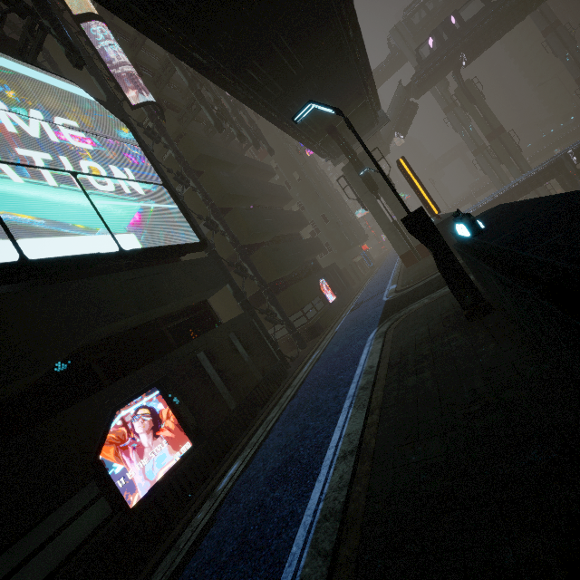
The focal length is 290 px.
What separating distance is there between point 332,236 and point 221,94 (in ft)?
58.6

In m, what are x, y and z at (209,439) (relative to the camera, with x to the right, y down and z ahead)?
(-2.35, 4.39, 8.49)

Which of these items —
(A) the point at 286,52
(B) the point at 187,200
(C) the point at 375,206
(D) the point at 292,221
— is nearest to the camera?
(A) the point at 286,52

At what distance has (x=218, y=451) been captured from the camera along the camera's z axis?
8.52 meters

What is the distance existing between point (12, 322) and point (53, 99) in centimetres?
888

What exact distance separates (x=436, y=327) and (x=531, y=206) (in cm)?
414

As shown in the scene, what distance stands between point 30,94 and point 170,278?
7555 millimetres

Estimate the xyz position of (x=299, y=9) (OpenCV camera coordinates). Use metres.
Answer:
(0.33, -9.68, 10.01)

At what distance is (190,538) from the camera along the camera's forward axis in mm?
5750

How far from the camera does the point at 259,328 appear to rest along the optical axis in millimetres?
13203

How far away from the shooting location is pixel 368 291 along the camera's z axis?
76.2 feet

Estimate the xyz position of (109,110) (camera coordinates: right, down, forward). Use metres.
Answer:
(-8.18, -8.14, 13.12)

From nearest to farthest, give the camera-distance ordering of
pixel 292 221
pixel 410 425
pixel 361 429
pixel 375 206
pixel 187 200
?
pixel 410 425 < pixel 361 429 < pixel 187 200 < pixel 375 206 < pixel 292 221

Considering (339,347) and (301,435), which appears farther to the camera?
(339,347)

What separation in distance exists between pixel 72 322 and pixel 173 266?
427 centimetres

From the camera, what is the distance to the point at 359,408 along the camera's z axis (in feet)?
21.4

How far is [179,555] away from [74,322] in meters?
5.73

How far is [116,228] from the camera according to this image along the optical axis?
9.58 meters

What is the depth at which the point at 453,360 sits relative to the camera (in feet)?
19.6

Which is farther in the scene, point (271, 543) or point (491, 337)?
point (491, 337)

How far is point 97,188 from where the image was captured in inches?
387

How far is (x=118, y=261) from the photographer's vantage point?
10.9 meters

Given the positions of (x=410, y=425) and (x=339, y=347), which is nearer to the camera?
(x=410, y=425)
